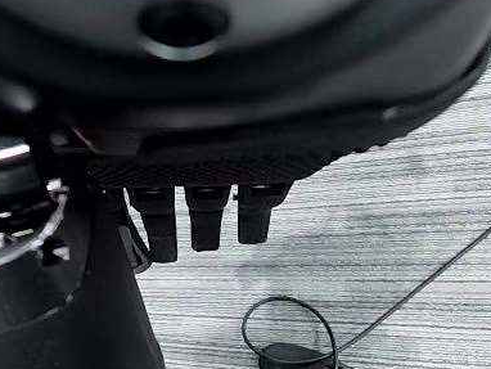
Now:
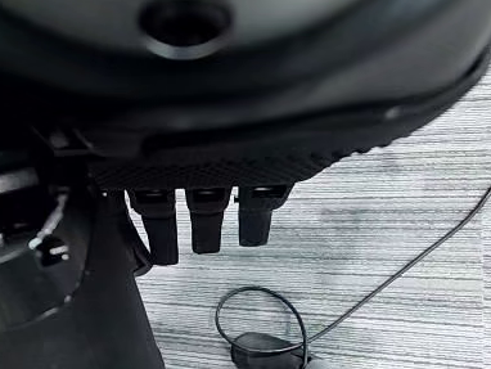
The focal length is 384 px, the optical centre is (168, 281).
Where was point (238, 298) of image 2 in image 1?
[265, 309]
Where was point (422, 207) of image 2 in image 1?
[453, 209]
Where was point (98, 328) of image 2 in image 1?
on the gripper
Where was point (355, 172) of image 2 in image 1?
[380, 177]
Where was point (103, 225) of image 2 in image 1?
on the gripper
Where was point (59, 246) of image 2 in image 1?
on the gripper
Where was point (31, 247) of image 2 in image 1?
on the gripper
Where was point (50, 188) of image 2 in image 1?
on the gripper
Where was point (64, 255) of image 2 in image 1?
on the gripper
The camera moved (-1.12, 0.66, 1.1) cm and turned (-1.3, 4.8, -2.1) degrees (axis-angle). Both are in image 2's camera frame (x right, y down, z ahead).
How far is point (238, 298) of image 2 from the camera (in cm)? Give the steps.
Match in image 1: (265, 309)
Lens distortion: small
Corrected for the turn = (265, 309) rotated by (1.3, -4.8, 2.1) degrees = (230, 303)
Disparity in x = 230 - 238 = -8 px, too small to triangulate
Depth ≈ 60.4 cm
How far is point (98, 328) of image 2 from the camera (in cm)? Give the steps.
Match in image 1: it moves with the camera, so can't triangulate
Depth ≈ 6.7 cm
